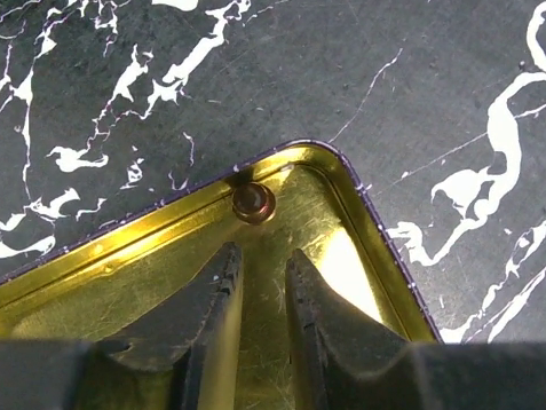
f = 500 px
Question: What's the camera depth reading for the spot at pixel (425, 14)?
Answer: The depth is 193 mm.

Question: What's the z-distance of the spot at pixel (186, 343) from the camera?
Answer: I'd say 77 mm.

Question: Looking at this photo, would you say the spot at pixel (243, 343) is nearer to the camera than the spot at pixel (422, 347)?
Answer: no

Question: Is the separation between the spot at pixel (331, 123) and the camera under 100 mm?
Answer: no

